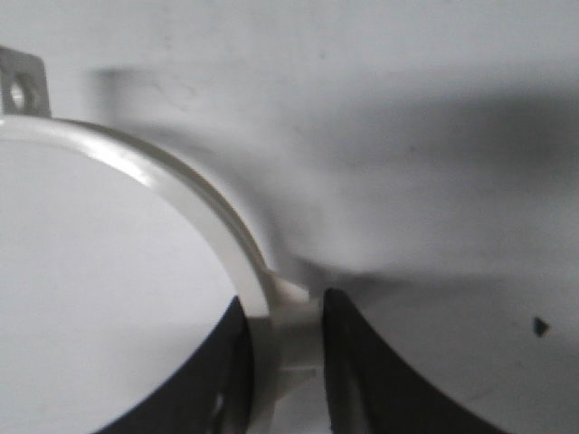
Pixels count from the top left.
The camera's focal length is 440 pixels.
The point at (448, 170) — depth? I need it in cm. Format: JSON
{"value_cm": 12.8}
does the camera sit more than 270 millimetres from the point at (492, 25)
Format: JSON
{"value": false}
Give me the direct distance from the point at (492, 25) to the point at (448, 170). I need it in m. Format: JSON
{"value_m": 0.041}
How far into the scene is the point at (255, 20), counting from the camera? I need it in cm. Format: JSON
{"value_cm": 12.9}
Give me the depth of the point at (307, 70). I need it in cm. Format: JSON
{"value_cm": 12.9}
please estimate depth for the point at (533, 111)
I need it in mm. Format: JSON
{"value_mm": 124}
